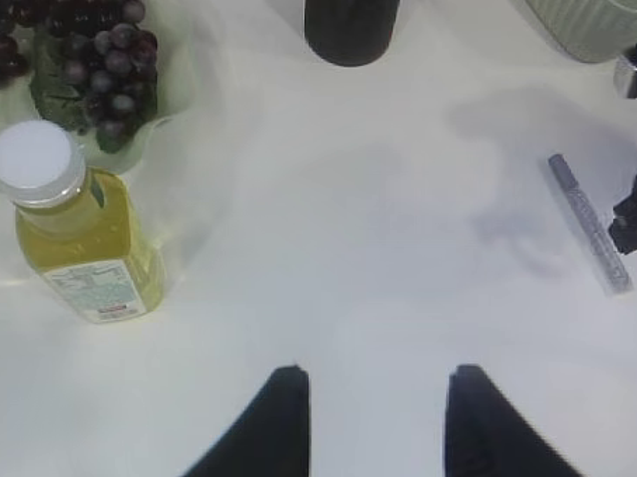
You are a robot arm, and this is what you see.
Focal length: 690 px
Which has the larger depth value, the point at (x=288, y=167) or the point at (x=623, y=242)? Tell me briefly. -> Looks like the point at (x=288, y=167).
How far away does the point at (x=604, y=191) sit from the point where this was shot? Tell me briefly. -> 0.582 metres from the camera.
Give the depth of the point at (x=392, y=444) relative to the camera. Tell me briefly. -> 0.496 metres or so.
